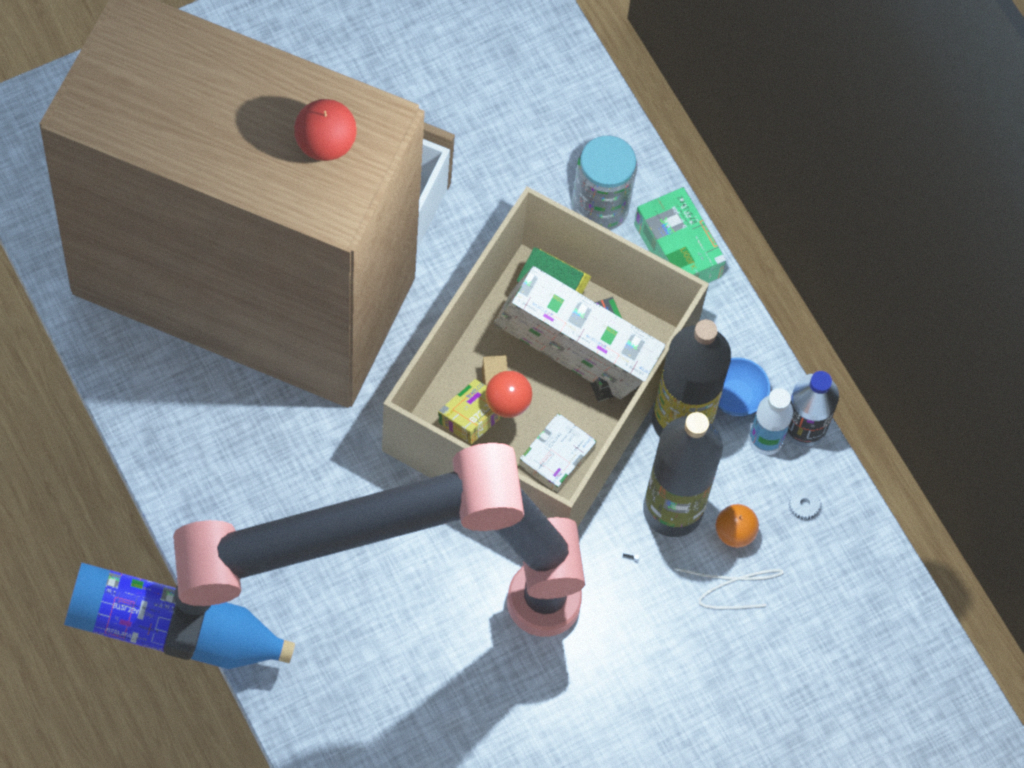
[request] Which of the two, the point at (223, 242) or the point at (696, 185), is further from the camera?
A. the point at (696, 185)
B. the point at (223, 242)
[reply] A. the point at (696, 185)
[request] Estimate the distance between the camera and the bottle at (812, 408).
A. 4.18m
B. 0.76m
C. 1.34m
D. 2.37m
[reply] A. 4.18m
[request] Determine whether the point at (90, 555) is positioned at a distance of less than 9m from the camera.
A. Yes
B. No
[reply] A. Yes
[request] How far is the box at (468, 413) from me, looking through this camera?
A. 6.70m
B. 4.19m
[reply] B. 4.19m
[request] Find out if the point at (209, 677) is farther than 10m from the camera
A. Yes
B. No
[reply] B. No
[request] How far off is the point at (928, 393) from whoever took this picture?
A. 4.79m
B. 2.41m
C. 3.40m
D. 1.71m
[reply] A. 4.79m
